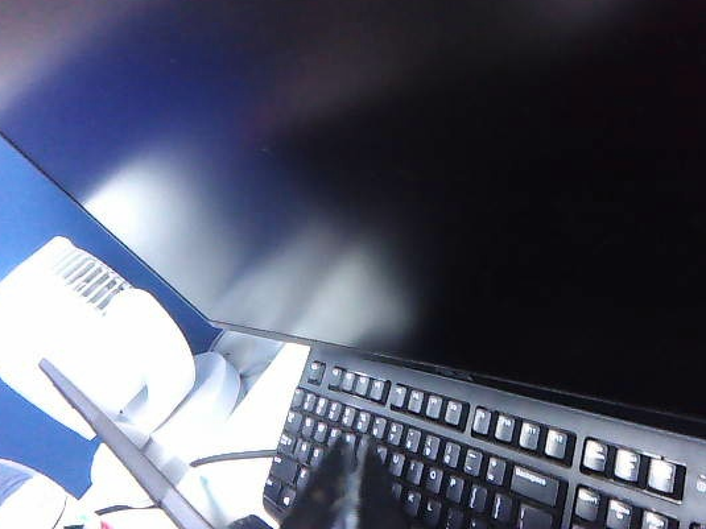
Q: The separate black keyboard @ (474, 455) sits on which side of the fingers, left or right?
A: right
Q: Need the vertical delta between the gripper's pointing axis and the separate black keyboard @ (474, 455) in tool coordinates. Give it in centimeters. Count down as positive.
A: 27.5
